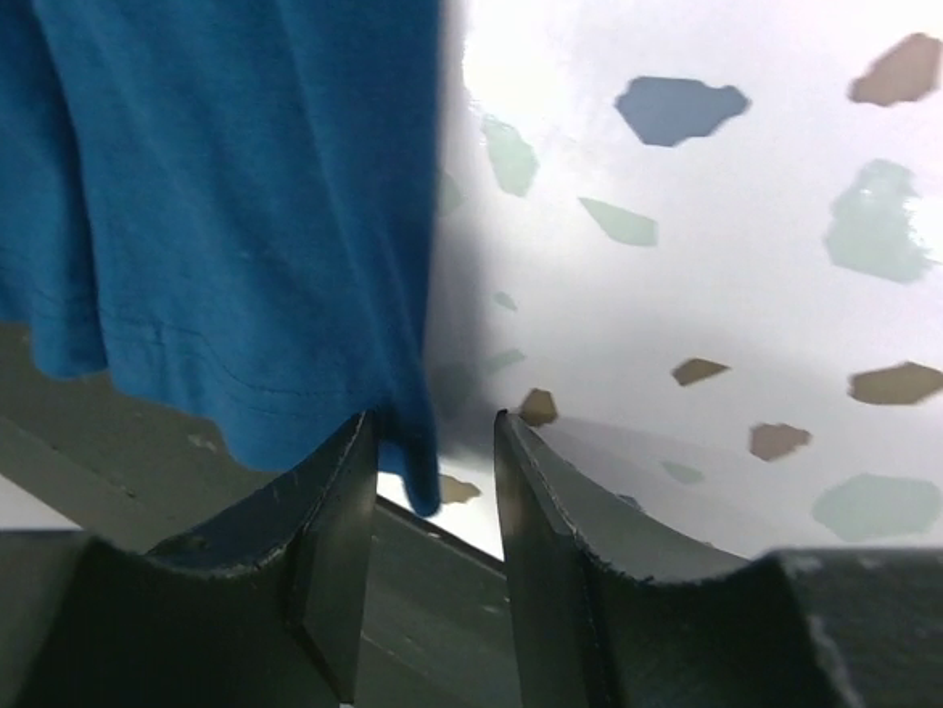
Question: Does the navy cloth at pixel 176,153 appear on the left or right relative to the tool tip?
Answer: Left.

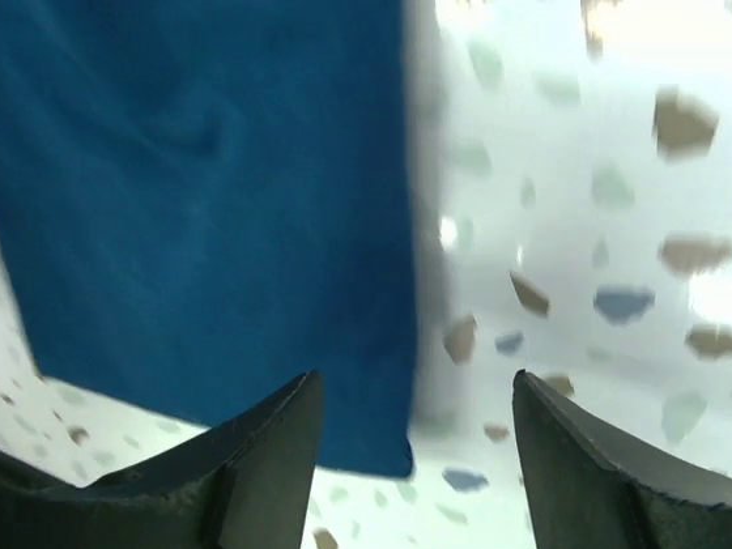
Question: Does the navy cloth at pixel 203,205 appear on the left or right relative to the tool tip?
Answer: Left.

